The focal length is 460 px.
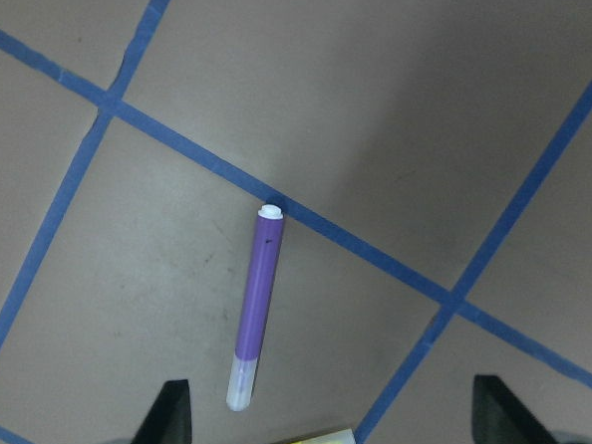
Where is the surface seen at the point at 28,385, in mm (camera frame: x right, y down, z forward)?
(-181, 111, 311)

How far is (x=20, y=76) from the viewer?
0.882 feet

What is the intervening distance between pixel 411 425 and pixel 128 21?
31.0 cm

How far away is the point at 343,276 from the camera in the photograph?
292mm

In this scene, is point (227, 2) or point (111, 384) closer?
point (227, 2)

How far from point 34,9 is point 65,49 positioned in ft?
0.089

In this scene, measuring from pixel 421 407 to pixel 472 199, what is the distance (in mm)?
143

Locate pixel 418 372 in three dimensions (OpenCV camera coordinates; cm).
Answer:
(8.0, 9.9, 30.4)

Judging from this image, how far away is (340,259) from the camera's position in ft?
0.950

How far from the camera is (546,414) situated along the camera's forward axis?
309 millimetres

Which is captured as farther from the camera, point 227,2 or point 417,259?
point 417,259

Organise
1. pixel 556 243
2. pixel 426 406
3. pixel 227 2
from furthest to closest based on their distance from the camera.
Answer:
1. pixel 426 406
2. pixel 556 243
3. pixel 227 2

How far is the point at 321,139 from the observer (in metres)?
0.274

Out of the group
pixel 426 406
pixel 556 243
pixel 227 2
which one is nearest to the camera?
pixel 227 2

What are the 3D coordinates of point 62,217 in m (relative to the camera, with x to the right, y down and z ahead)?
(-0.145, -0.003, 0.286)

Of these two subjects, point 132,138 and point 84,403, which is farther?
point 84,403

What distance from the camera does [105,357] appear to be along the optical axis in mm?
305

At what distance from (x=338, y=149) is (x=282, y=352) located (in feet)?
0.447

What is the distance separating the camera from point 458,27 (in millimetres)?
260

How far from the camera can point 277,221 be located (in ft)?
0.894

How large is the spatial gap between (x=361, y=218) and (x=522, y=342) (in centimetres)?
13.4

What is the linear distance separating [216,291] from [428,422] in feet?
0.549

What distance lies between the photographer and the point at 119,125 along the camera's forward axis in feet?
0.901
